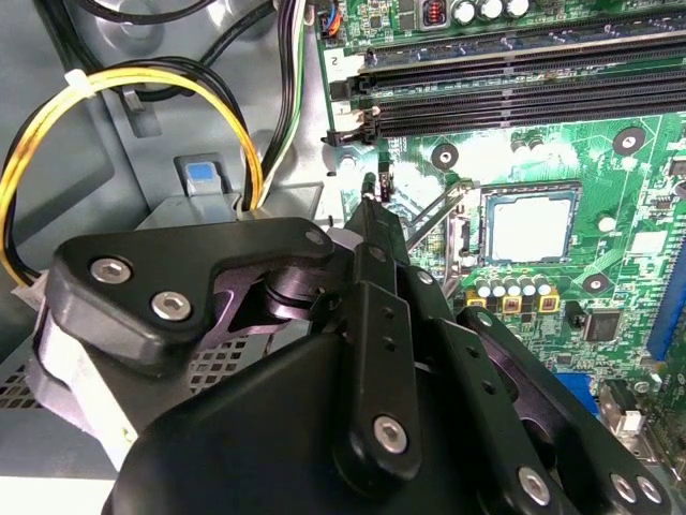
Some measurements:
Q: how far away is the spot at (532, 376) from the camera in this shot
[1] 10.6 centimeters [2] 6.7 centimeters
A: 1
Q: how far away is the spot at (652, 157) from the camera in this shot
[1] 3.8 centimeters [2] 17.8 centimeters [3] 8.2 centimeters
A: 2
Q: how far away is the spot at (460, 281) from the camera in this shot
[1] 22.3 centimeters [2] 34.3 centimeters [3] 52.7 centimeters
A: 1
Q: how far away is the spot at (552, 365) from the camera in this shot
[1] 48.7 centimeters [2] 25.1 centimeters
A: 2
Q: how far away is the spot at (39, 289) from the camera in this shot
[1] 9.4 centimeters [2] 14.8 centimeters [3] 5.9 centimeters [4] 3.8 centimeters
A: 2
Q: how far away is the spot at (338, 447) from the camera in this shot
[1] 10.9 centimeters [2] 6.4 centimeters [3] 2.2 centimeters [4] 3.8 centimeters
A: 2
